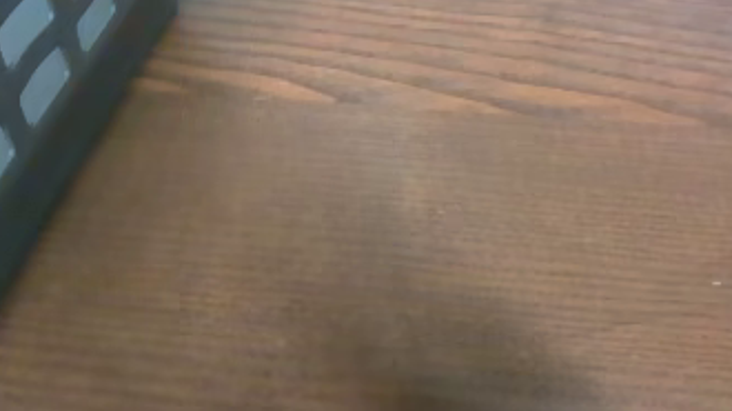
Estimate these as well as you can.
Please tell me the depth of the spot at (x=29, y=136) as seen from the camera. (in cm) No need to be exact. 23
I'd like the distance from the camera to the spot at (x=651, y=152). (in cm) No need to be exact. 29
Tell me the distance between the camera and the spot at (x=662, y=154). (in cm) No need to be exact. 28
